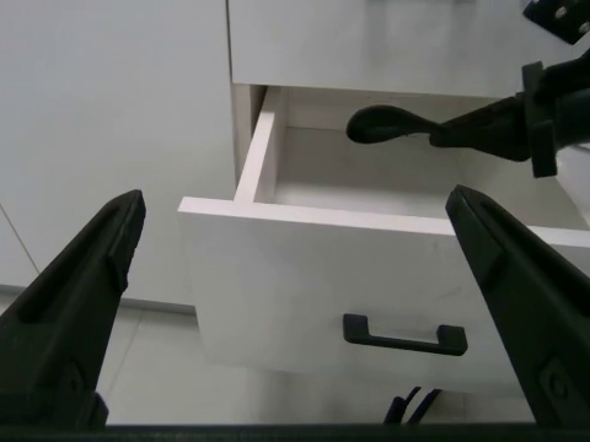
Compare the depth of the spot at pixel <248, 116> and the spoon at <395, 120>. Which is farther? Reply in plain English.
The spot at pixel <248, 116>.
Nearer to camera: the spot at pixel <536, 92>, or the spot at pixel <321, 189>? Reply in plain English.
That's the spot at pixel <536, 92>.
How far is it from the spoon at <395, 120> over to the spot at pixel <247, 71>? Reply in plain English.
approx 0.186 m
